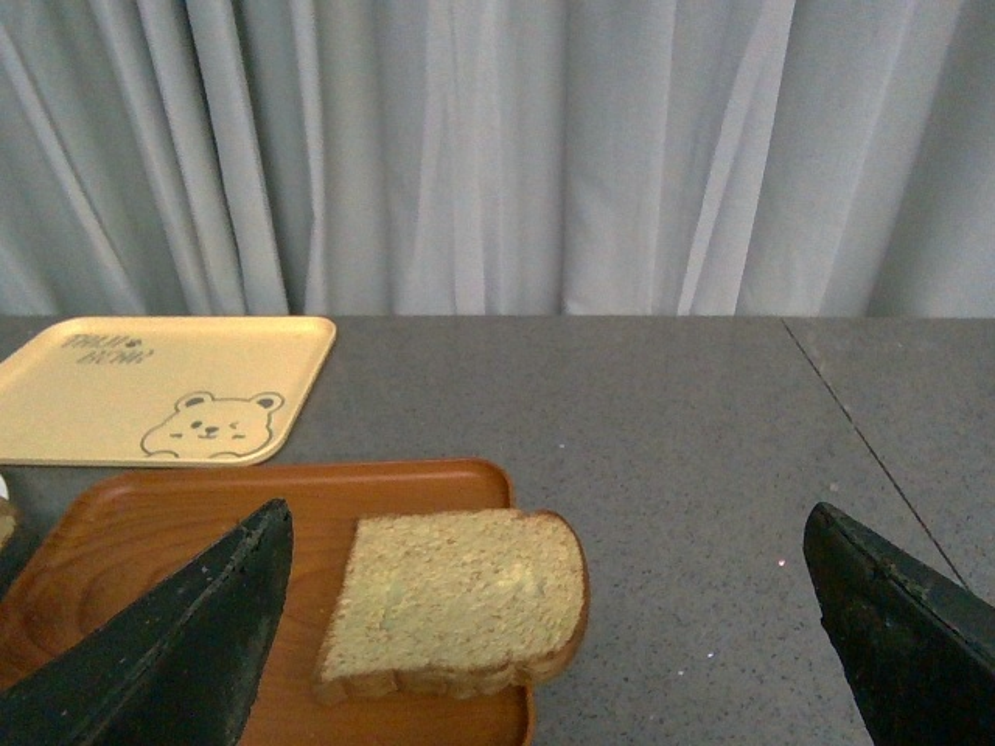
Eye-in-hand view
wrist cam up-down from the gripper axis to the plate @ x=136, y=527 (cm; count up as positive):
-23
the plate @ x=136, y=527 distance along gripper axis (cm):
24
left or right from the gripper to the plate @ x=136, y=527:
left
